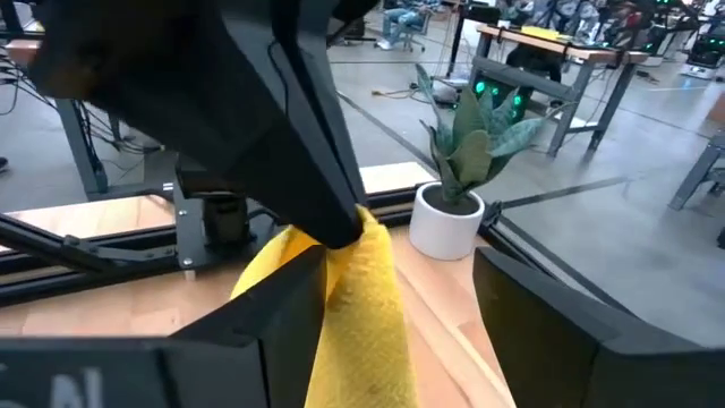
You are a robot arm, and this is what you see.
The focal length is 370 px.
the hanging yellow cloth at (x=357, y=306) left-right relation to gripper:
Left
